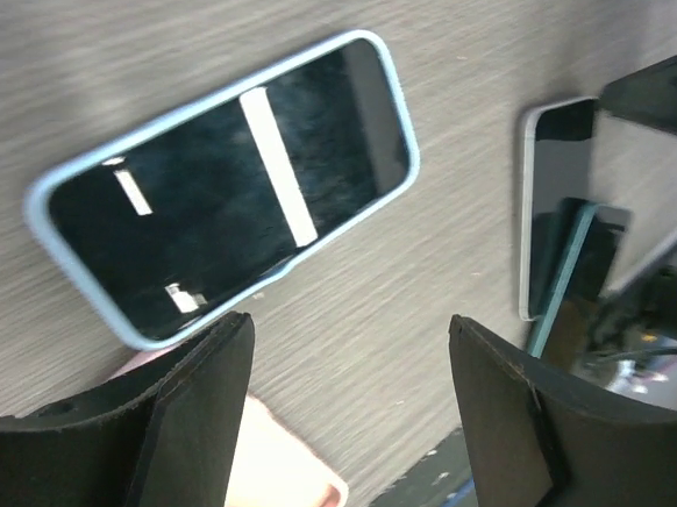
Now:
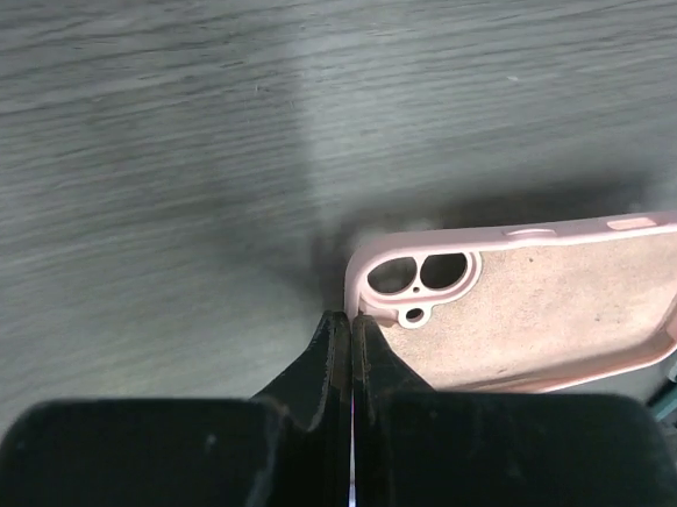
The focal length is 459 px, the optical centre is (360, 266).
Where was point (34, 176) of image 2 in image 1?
out of view
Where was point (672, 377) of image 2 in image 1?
[527, 316]
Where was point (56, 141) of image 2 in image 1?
out of view
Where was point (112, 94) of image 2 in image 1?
out of view
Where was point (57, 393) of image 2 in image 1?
out of view
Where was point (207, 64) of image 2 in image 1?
out of view
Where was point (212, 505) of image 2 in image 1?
on the gripper
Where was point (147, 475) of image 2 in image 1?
on the gripper
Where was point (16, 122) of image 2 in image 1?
out of view
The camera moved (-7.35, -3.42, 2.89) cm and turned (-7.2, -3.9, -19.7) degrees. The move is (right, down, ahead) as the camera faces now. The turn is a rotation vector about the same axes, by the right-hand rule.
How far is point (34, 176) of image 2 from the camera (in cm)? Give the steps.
Same point in image 1: out of view, so can't triangulate
Depth: about 10.3 cm
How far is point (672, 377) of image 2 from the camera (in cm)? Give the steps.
Same point in image 1: (527, 316)
Lens distortion: small
Corrected for the turn = (527, 316) rotated by (7.2, 3.9, 19.7) degrees = (543, 319)
Disparity in x = 543 - 672 = -129 px
Pixels from centre = 543 - 360 = 183 px
Depth = (focal length * move right - pixels from centre * move ahead) / disparity = (459 * (-7.35) - 183 * 2.89) / (-129) = (-3373.65 - 528.87) / (-129) = -3902.52 / (-129) = 30.3 cm
